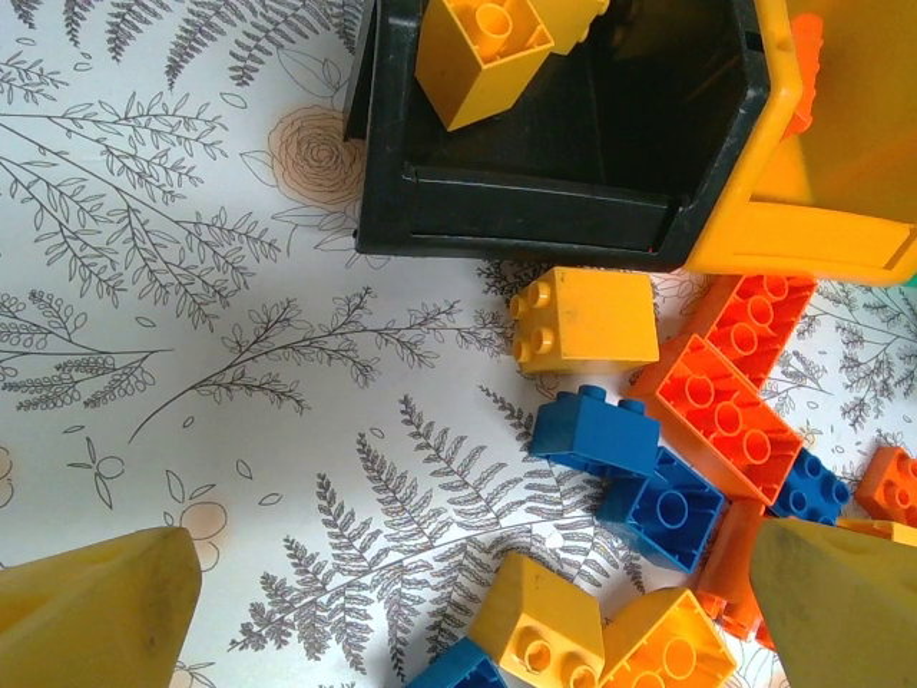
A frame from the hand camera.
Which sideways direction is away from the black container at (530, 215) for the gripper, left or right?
Left.

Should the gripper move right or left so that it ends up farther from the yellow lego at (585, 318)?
Left.

